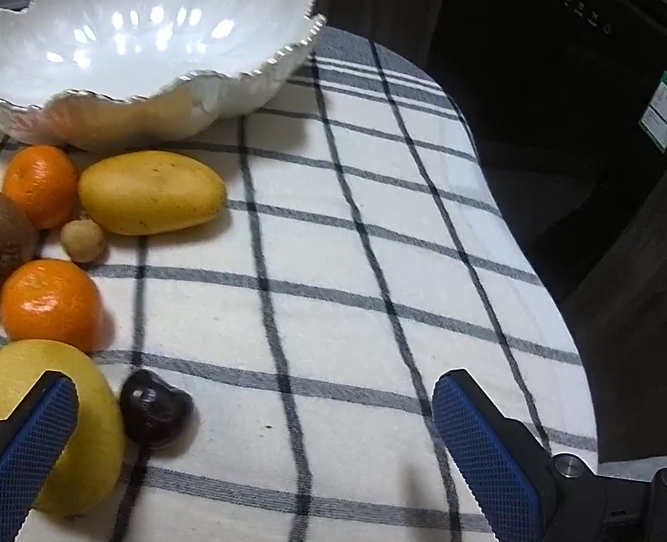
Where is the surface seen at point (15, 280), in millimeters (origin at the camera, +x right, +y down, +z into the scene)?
(-128, 6, 143)

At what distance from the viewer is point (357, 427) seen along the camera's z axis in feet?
0.562

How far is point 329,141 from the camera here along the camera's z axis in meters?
0.290

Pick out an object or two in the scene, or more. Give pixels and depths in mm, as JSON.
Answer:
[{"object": "mango", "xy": [151, 193], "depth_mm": 193}, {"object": "tablecloth", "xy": [319, 256], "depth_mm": 225}, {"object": "cherry", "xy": [155, 409], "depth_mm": 138}]

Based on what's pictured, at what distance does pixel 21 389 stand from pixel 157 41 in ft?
1.155

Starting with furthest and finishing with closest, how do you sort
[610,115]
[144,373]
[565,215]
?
[565,215] > [610,115] > [144,373]

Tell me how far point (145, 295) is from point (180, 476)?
0.088 metres

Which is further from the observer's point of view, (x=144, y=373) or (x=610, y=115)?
(x=610, y=115)

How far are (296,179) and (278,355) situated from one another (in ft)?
0.388

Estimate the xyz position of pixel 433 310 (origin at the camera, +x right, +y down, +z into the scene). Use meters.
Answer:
(0.051, 0.020, 0.216)

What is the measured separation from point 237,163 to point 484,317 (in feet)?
0.561

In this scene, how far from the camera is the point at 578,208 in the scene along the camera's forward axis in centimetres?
45.5

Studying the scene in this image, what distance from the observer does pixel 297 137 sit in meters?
0.287

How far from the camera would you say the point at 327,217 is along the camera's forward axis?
0.244 metres

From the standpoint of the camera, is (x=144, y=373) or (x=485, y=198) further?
(x=485, y=198)

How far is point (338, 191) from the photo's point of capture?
0.851 feet

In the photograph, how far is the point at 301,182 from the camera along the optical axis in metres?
0.258

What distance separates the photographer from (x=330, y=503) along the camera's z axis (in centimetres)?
14.9
